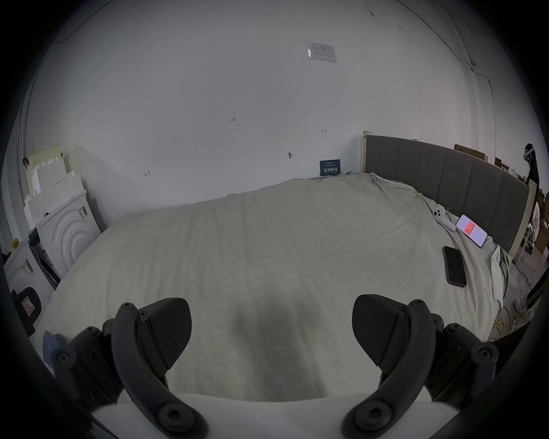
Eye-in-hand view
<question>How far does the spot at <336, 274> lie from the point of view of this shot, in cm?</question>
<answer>35.9 centimeters</answer>
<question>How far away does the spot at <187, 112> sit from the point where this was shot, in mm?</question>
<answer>751 millimeters</answer>
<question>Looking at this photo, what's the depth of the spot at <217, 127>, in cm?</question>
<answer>84.6 centimeters</answer>
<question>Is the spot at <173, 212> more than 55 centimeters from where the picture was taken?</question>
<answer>yes</answer>
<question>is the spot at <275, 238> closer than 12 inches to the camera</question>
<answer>no</answer>
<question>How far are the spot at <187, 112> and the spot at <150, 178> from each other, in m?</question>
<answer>0.488 meters</answer>
